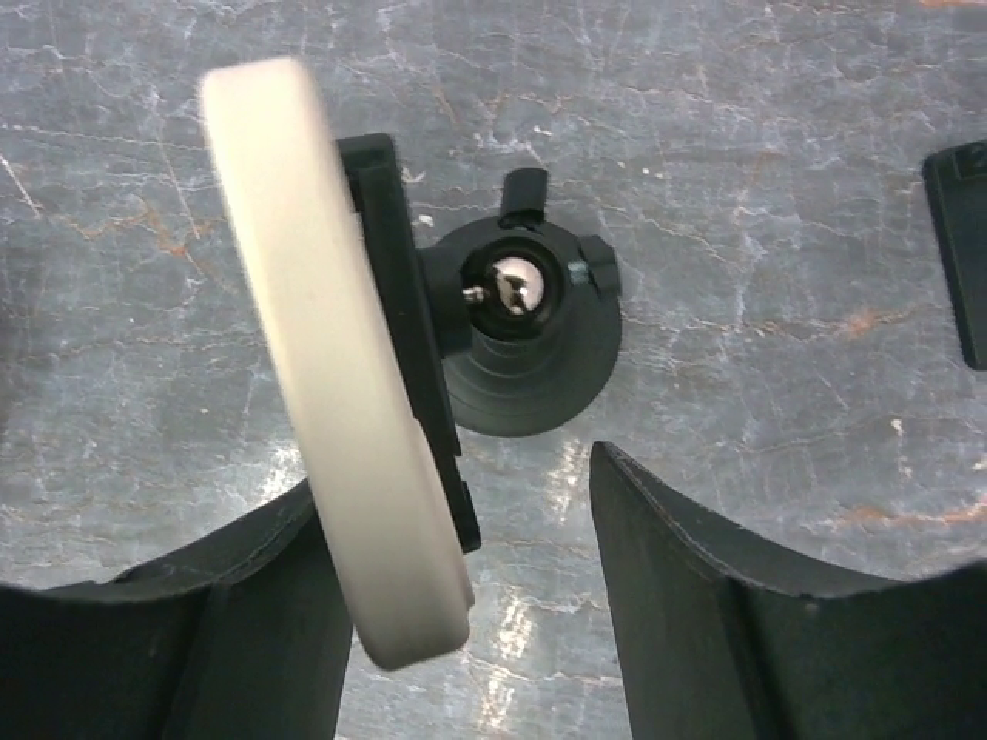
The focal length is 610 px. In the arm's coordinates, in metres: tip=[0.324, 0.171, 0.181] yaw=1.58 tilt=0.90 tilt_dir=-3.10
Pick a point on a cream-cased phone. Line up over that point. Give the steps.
Cream-cased phone: pixel (340, 355)
Going straight down, the gripper lands at: (483, 455)
Offset right in the picture ~ -0.015 m
Offset up in the picture ~ 0.021 m
Picture right, in the arm's axes = (cos(yaw), sin(yaw)) = (cos(1.58), sin(1.58)) = (-0.009, 1.000)
Picture up, in the arm's axes = (-sin(yaw), cos(yaw)) = (-1.000, -0.009)
Move = offset right * picture right + offset up * picture up = -0.015 * (-0.009, 1.000) + 0.021 * (-1.000, -0.009) = (-0.021, -0.015) m
New position = tip + move = (0.324, 0.171) + (-0.021, -0.015) = (0.303, 0.156) m
Length of the move = sqrt((-0.021)**2 + (-0.015)**2) = 0.026 m
Lined up before moving (within 0.02 m)? 0.026 >= 0.02, so no
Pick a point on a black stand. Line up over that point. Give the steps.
Black stand: pixel (532, 363)
Going straight down, the gripper lands at: (483, 455)
Offset right in the picture ~ 0.018 m
Offset up in the picture ~ 0.031 m
Picture right, in the arm's axes = (cos(yaw), sin(yaw)) = (cos(1.58), sin(1.58)) = (-0.009, 1.000)
Picture up, in the arm's axes = (-sin(yaw), cos(yaw)) = (-1.000, -0.009)
Move = offset right * picture right + offset up * picture up = 0.018 * (-0.009, 1.000) + 0.031 * (-1.000, -0.009) = (-0.031, 0.018) m
New position = tip + move = (0.324, 0.171) + (-0.031, 0.018) = (0.293, 0.189) m
Length of the move = sqrt((-0.031)**2 + 0.018**2) = 0.036 m
Lined up before moving (within 0.02 m)? 0.036 >= 0.02, so no
